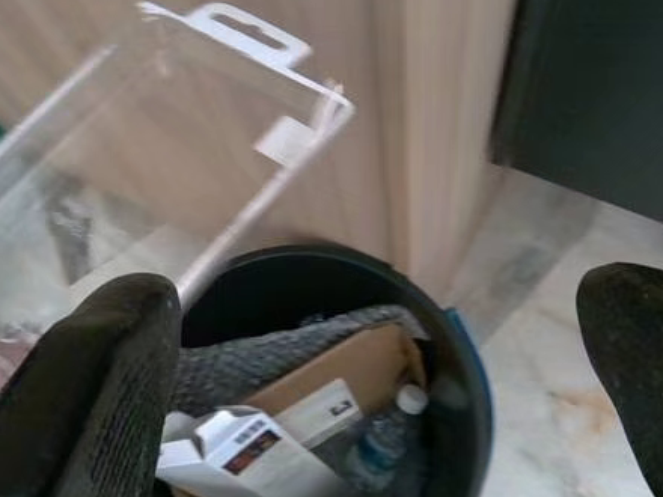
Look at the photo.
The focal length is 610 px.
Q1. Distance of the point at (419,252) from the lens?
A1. approx. 54.2cm

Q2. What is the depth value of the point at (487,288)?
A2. approx. 80.0cm

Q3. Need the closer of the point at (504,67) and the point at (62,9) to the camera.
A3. the point at (62,9)

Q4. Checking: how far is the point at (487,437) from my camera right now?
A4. approx. 45.7cm

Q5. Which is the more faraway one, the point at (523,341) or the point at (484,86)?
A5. the point at (523,341)

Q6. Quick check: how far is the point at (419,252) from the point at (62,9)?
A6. approx. 34.2cm

